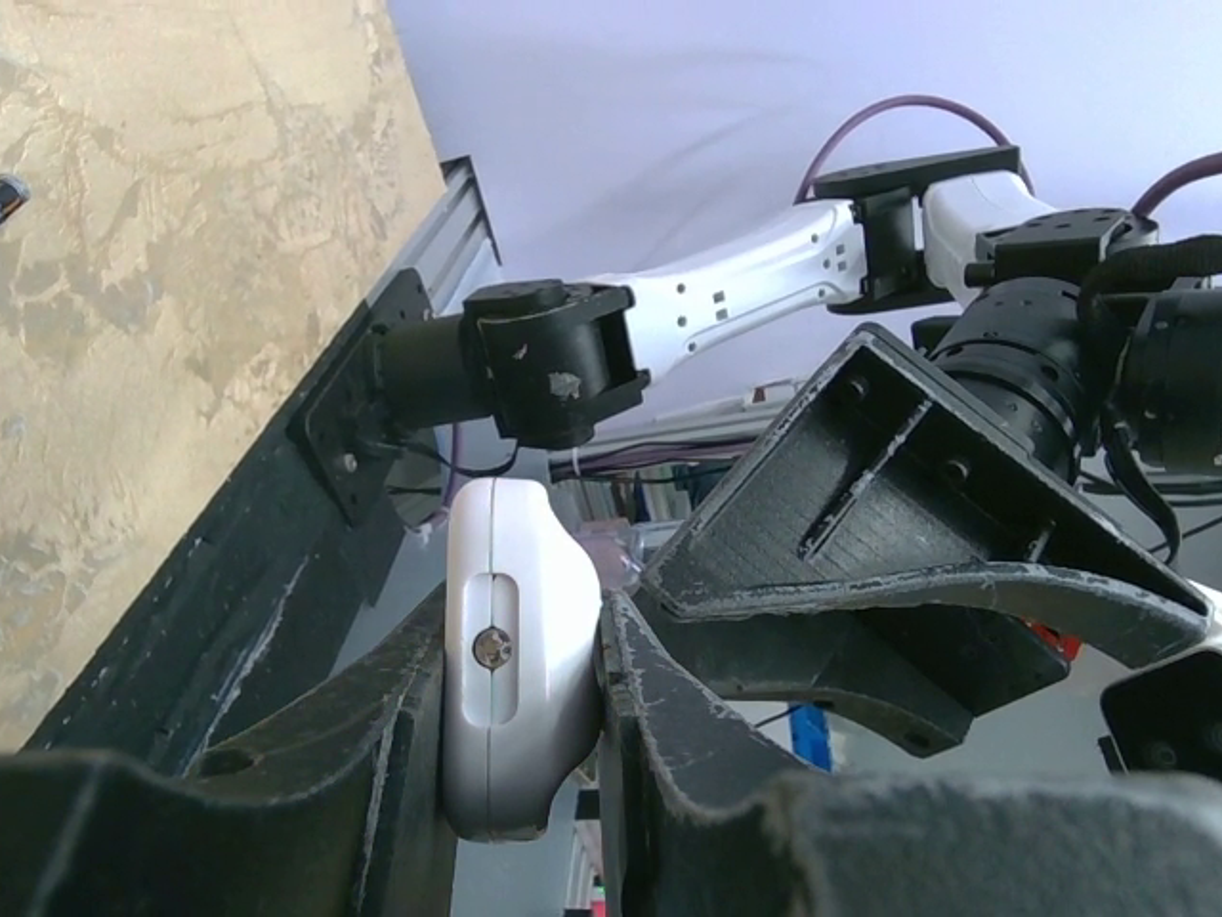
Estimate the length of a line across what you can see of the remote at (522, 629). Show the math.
True span: about 5.0 cm
Endpoints: (519, 840), (525, 481)
Span in the image = sqrt((525 - 519)^2 + (840 - 481)^2) = 359 px
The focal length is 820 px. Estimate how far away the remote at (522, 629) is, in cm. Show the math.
Depth = focal length * true span / span in the image = 820 * 5.0 / 359 = 11.4 cm
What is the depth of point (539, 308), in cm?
42.1
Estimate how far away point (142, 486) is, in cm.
29.6
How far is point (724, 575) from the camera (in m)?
0.172
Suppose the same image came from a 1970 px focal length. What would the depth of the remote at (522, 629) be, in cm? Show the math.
Depth = focal length * true span / span in the image = 1970 * 5.0 / 359 = 27.4 cm
